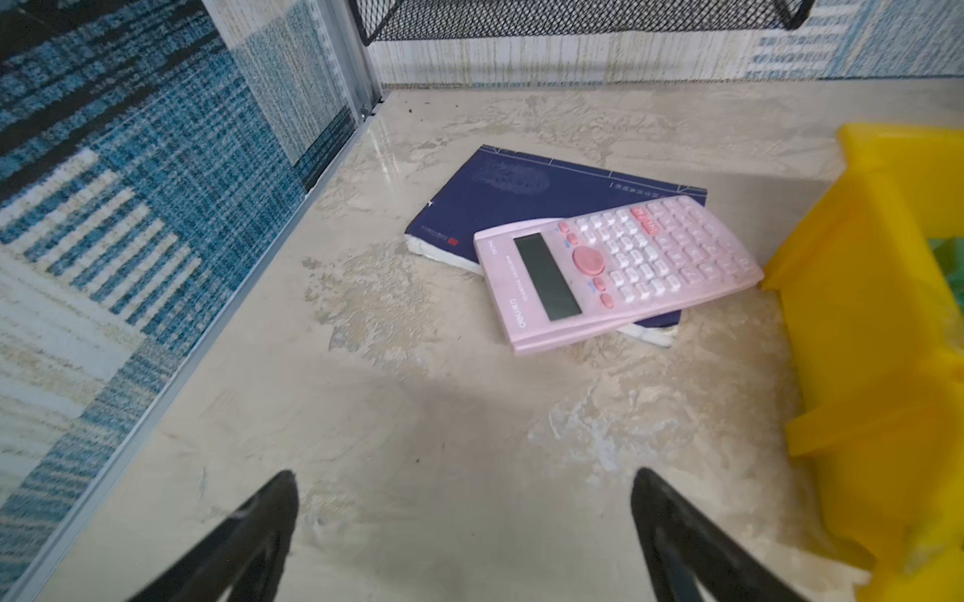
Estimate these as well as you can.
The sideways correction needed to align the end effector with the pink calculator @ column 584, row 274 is 3 inches to the right.
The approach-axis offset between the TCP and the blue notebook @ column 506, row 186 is 9 inches.
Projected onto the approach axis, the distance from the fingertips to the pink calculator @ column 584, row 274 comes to 5 inches.
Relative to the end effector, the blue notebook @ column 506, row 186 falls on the right.
